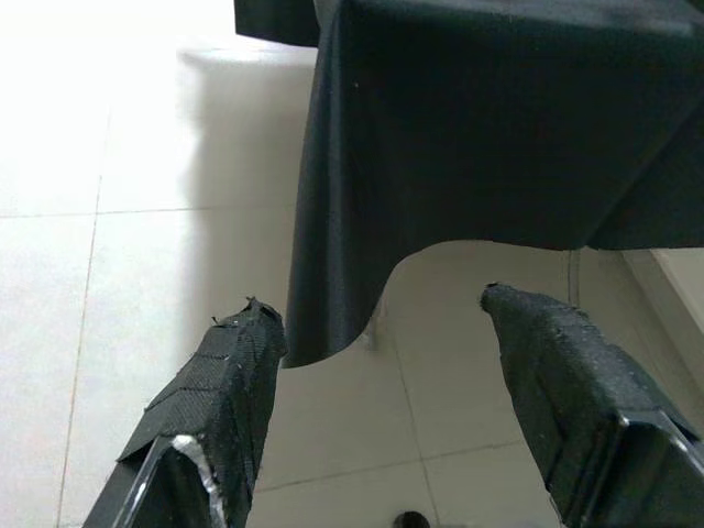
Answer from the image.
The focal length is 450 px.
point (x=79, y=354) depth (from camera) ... 71.8 cm
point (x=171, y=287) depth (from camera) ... 80.4 cm
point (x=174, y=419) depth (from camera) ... 6.3 cm
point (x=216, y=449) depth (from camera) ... 6.4 cm
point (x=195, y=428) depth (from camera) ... 6.2 cm
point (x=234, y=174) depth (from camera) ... 94.4 cm
